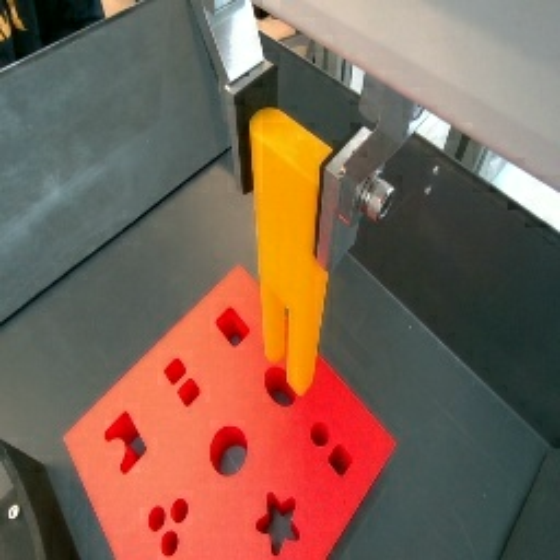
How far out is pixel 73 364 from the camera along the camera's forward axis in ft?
1.385

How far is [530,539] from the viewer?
313 millimetres

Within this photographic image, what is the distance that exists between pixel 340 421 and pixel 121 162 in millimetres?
421

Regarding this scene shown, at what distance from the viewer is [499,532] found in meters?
0.332

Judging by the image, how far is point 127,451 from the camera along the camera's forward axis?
1.087 feet

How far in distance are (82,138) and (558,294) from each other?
1.938 feet

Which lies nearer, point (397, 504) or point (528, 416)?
point (397, 504)

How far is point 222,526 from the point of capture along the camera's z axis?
0.973ft

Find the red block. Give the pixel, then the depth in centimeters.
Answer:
(219,438), 34.3 centimeters

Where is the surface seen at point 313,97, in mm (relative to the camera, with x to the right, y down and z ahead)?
(51, -174, 432)

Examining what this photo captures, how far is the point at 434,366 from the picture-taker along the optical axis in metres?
0.410

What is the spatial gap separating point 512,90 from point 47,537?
39.2 cm

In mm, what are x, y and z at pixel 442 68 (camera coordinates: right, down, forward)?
(35, -33, 71)

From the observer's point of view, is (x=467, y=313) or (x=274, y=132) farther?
(x=467, y=313)

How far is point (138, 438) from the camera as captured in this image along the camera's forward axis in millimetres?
368

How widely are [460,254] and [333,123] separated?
18.7cm

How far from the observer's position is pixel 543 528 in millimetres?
312

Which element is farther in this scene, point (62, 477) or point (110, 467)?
point (62, 477)
